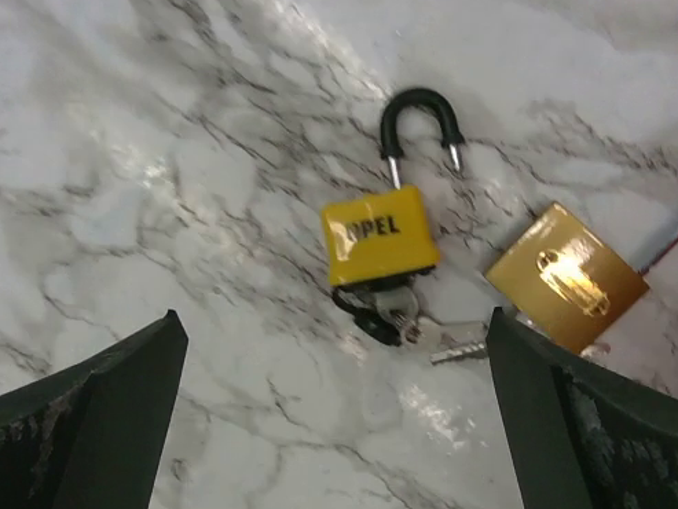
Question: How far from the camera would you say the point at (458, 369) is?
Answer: Approximately 0.258 m.

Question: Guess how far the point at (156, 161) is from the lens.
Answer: I'd estimate 0.260 m.

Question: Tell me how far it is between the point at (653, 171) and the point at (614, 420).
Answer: My estimate is 0.192 m.

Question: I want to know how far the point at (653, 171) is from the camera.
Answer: It's roughly 0.230 m from the lens.

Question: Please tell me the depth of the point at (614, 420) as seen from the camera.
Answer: Roughly 0.076 m from the viewpoint.

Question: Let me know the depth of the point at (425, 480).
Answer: That's 0.271 m.

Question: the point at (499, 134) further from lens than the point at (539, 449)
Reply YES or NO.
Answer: YES

